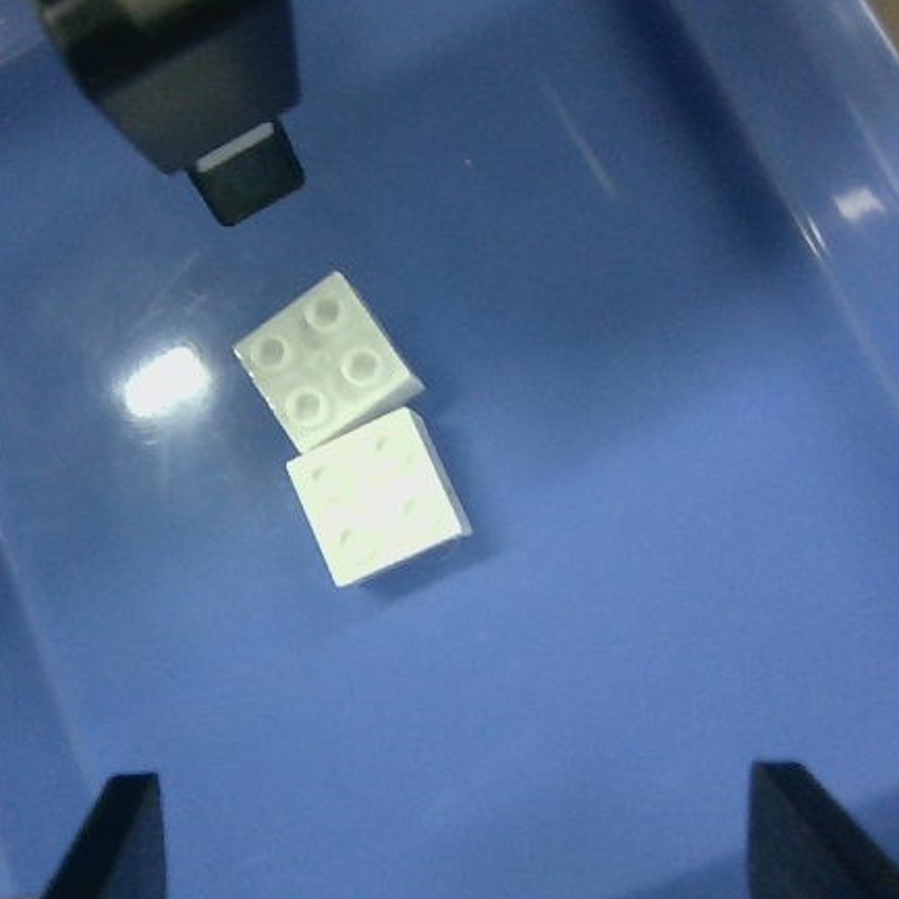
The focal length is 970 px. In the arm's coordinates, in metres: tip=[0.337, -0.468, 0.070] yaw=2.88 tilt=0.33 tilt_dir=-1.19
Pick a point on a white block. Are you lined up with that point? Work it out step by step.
White block: at (380, 503)
Where the gripper would land: (491, 729)
Gap right in the image ~ -0.021 m
Gap up in the image ~ 0.052 m
Image right, in the arm's axes = (cos(yaw), sin(yaw)) = (cos(2.88), sin(2.88)) = (-0.966, 0.259)
Image up, in the arm's axes = (-sin(yaw), cos(yaw)) = (-0.259, -0.966)
Move = gap right * image right + gap up * image up = -0.021 * (-0.966, 0.259) + 0.052 * (-0.259, -0.966) = (0.007, -0.056) m
Goal = tip + move = (0.337, -0.468) + (0.007, -0.056) = (0.344, -0.524) m
Distance to move = sqrt(0.007**2 + (-0.056)**2) = 0.056 m
Lined up (within 0.02 m)? 0.056 >= 0.02, so no
